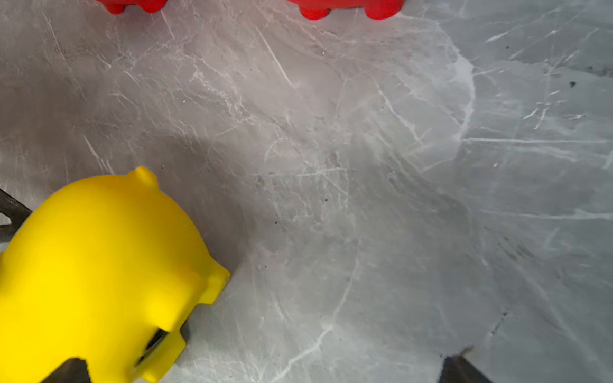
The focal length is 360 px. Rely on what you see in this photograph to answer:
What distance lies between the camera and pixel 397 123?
228mm

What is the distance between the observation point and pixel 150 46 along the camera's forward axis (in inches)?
11.88

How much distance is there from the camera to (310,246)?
22.2 centimetres

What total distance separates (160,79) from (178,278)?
19.3 centimetres

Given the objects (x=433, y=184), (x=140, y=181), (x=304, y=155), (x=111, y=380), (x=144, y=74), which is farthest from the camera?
(x=144, y=74)

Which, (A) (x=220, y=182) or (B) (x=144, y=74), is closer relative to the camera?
(A) (x=220, y=182)

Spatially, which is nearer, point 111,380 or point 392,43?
point 111,380

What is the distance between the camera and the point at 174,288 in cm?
15.6

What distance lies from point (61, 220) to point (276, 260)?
121 millimetres

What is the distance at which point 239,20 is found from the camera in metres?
0.28

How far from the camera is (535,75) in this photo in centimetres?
21.7

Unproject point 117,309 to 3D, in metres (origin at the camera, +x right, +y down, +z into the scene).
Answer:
(-0.083, 0.048, 0.148)

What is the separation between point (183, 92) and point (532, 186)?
0.24 metres

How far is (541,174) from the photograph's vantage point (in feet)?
0.67

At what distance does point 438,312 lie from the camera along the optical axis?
0.20m

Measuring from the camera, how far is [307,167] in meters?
0.23

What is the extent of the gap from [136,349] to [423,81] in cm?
21.4

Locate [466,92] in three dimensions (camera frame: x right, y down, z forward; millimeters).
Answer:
(94, -56, 223)

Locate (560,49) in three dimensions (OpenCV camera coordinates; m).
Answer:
(0.142, -0.076, 0.217)

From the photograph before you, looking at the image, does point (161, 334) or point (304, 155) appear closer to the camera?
point (161, 334)

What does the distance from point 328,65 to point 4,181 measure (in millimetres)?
316

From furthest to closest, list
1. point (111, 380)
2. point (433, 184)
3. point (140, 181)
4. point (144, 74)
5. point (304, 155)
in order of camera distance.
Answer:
point (144, 74)
point (304, 155)
point (433, 184)
point (140, 181)
point (111, 380)

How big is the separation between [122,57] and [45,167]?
11.7 cm
